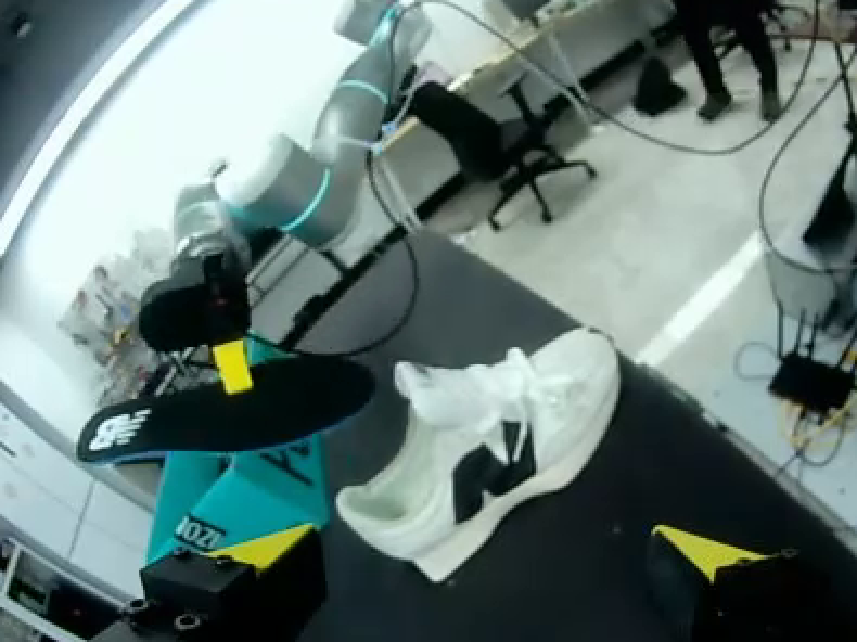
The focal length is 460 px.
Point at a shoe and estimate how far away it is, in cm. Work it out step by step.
Position in the image: (502, 434)
Edge pixels: (351, 525), (600, 334)
Apparent size = √((600 - 351)² + (525 - 334)²) = 314 px
Real size ≈ 28.3 cm
Depth = focal length · real size / apparent size = 460 · 28.3 / 314 = 41.5 cm
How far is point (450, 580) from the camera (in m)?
0.402
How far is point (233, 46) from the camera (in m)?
2.221
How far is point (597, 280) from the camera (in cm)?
179.8
